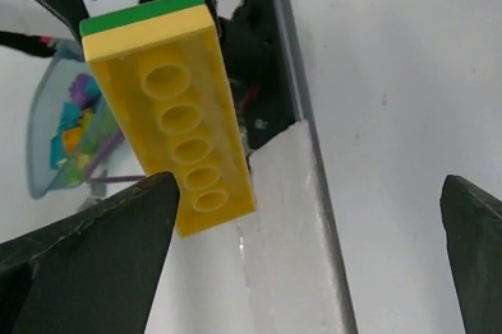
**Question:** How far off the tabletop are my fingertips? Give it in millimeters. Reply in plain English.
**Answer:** The drop is 199 mm.

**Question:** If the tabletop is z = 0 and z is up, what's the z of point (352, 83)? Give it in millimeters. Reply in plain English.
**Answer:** Its height is 0 mm.

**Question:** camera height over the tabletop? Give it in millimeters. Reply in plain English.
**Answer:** The camera is at 292 mm.

